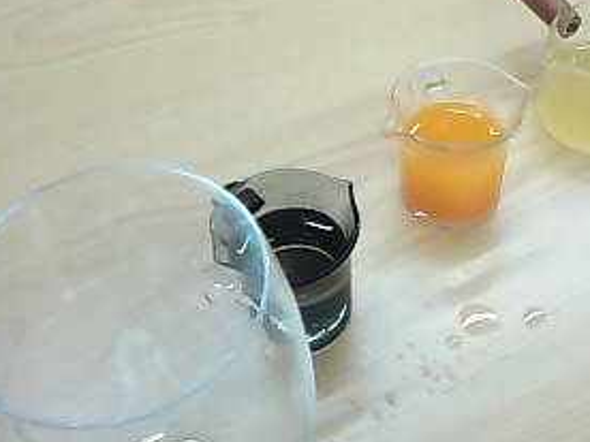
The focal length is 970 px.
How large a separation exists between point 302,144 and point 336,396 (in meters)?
0.142

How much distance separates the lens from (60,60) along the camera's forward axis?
0.549 meters

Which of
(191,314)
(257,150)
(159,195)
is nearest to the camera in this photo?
(159,195)

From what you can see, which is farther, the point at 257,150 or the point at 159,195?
the point at 257,150

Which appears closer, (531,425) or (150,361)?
(150,361)

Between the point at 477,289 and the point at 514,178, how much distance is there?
0.070m

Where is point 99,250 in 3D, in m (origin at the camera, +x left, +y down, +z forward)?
(0.045, 0.007, 0.239)

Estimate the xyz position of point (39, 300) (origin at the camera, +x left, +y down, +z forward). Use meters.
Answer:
(0.057, 0.018, 0.235)

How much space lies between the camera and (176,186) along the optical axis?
0.753 ft

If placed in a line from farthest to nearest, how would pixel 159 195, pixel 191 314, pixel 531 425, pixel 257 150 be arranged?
pixel 257 150 → pixel 531 425 → pixel 191 314 → pixel 159 195

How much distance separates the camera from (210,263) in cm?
24.4

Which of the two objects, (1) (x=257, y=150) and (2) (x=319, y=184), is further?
(1) (x=257, y=150)

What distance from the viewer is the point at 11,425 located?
206 mm

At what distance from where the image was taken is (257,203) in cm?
40.6

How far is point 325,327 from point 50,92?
8.50 inches

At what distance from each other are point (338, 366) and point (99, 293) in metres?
0.193

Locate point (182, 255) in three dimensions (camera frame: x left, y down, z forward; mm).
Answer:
(27, 8, 244)

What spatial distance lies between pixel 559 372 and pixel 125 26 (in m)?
0.312

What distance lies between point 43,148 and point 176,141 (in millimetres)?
65

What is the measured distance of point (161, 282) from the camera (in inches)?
9.83

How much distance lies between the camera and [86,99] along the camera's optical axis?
529 mm

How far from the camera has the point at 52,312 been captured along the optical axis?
0.239 metres

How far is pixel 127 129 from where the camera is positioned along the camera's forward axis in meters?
0.513
